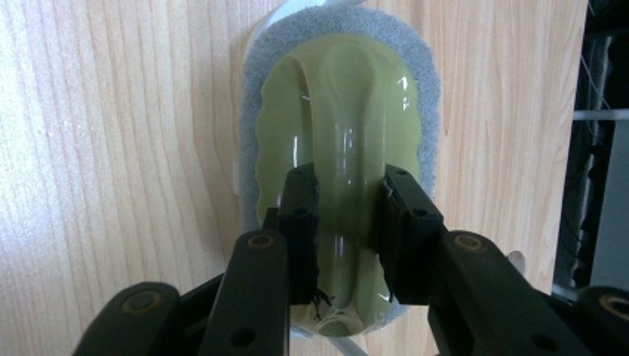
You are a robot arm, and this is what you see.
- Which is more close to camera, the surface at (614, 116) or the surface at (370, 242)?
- Pretty sure it's the surface at (370, 242).
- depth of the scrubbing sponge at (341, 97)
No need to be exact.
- I'd say 91 millimetres.
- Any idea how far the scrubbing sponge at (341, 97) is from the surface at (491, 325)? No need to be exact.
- Around 65 millimetres.
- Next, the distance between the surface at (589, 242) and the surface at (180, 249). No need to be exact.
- Best guess: 2073 millimetres.
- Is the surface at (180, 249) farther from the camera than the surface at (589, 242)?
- Nope.
